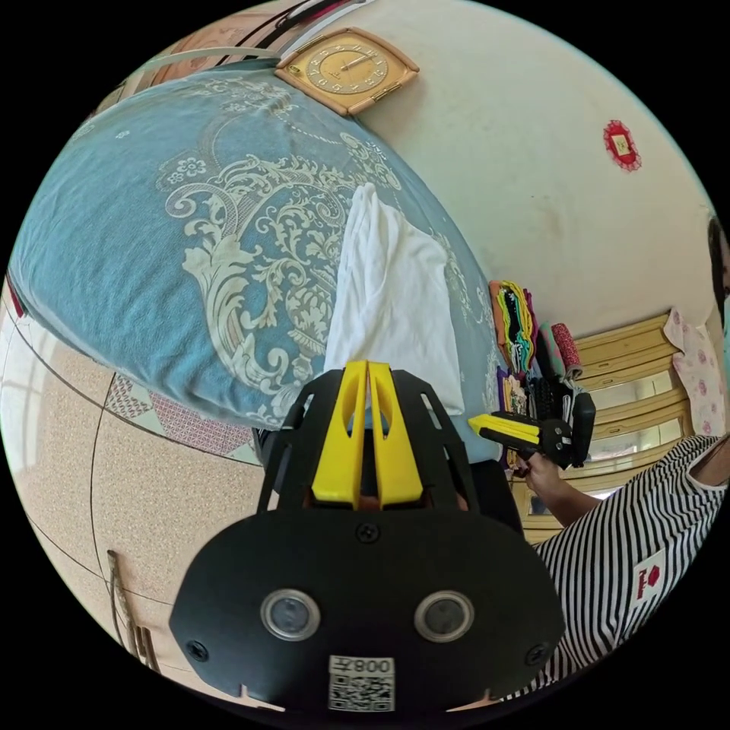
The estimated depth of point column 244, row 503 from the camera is 25.8in.
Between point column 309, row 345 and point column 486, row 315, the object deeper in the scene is point column 486, row 315.
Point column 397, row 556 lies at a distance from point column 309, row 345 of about 8.8in.
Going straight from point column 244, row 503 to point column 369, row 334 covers 32.4in.
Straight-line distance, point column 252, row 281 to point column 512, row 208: 54.0in.
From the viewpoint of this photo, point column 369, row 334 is 11.4in away.
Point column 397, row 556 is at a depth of 1.6in.
